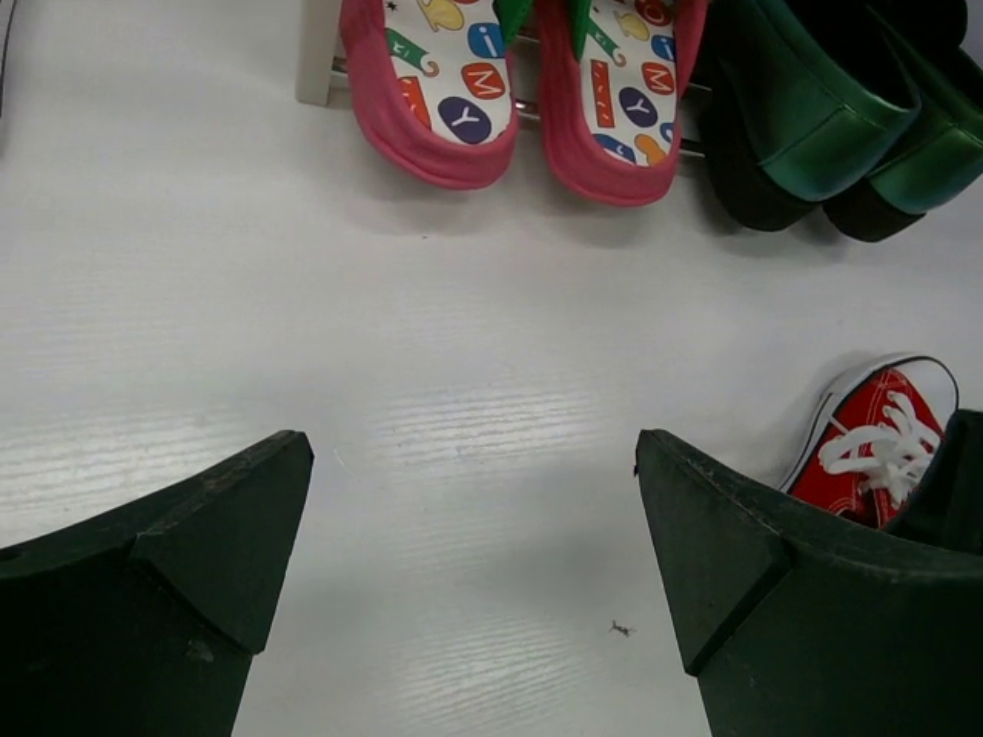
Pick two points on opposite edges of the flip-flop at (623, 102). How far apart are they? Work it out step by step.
Real span ≈ 8.1 cm
Edges: (539, 102), (678, 102)
Span in the image = 678 - 539 = 139 px
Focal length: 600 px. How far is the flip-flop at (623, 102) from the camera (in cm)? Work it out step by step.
Depth = focal length × real span / span in the image = 600 × 8.1 / 139 = 35.0 cm
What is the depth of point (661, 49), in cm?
35.7
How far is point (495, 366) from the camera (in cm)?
33.9
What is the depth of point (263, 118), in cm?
32.4
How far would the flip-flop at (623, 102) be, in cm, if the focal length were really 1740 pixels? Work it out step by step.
Depth = focal length × real span / span in the image = 1740 × 8.1 / 139 = 101.4 cm
